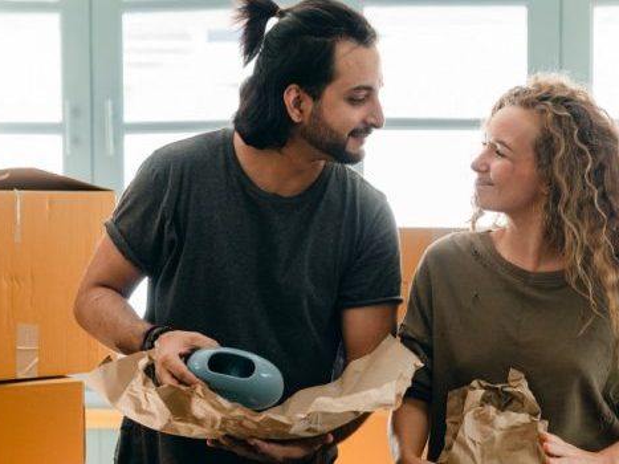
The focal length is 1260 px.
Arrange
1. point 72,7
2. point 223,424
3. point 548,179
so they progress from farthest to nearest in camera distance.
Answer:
point 72,7
point 548,179
point 223,424

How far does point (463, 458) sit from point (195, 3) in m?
2.02

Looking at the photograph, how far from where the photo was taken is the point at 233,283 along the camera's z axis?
1.85 m

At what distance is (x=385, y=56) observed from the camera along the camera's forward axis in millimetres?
3447

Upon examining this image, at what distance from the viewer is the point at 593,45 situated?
340cm

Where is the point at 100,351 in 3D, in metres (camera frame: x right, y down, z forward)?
(-0.41, 0.24, 2.49)

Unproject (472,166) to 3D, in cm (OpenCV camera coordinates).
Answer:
(25, -10, 191)

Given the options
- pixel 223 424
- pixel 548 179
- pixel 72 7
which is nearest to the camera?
pixel 223 424

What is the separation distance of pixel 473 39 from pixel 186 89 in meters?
0.80

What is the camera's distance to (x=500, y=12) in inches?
135

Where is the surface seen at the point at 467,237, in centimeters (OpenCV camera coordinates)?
(25, 1, 200)

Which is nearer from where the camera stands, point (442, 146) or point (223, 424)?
point (223, 424)

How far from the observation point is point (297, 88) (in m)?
1.86

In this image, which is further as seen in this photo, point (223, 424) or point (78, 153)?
point (78, 153)

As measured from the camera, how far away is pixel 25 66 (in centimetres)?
351

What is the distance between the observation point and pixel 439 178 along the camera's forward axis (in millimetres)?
3455

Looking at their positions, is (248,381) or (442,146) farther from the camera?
(442,146)

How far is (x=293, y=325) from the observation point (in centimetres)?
186

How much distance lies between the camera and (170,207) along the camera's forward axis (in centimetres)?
186

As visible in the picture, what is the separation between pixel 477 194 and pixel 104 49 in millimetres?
1787

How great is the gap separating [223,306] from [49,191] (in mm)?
682

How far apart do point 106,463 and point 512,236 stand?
1846 mm

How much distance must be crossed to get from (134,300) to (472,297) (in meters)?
1.73
